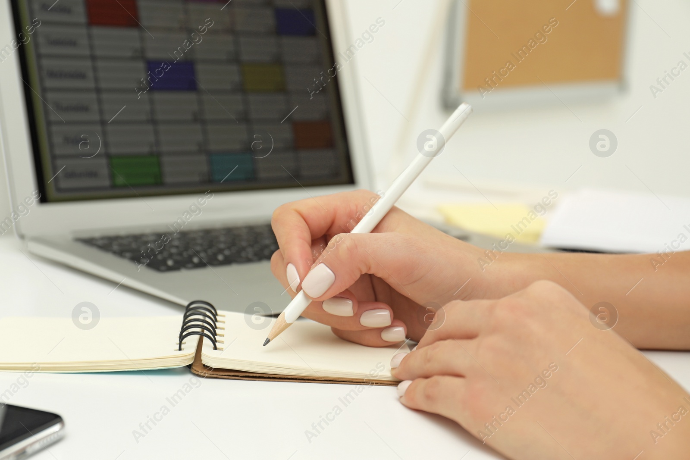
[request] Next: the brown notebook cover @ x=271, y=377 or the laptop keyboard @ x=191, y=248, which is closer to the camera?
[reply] It looks like the brown notebook cover is nearer.
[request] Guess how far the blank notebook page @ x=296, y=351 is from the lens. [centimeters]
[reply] 42.8 centimeters or so.
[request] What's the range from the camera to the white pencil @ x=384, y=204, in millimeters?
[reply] The white pencil @ x=384, y=204 sits about 458 millimeters away.
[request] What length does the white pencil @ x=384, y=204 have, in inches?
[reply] Maybe 7.2 inches.
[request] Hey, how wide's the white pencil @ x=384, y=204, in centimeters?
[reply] It measures about 0.8 centimeters.
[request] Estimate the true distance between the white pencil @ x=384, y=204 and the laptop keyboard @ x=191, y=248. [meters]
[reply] About 0.187 meters.
